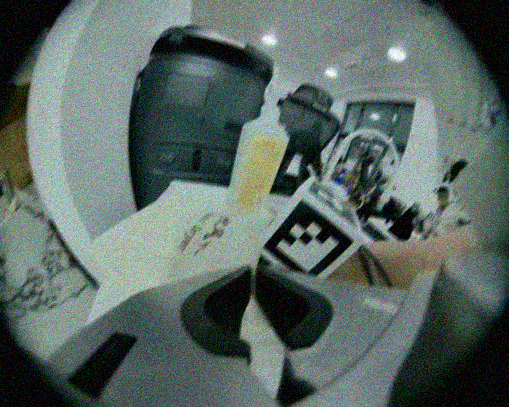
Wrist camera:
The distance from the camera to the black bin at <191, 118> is 0.34 metres.
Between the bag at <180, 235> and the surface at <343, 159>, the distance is 6.46 metres.
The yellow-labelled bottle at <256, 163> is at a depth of 0.24 metres.
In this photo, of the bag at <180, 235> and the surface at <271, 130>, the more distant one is the surface at <271, 130>.
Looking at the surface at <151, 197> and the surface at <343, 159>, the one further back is the surface at <343, 159>.
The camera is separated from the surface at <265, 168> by 0.26 metres.
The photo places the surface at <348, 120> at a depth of 4.23 metres.
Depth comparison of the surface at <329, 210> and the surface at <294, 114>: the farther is the surface at <294, 114>.
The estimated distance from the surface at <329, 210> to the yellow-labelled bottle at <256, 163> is 0.20 metres.
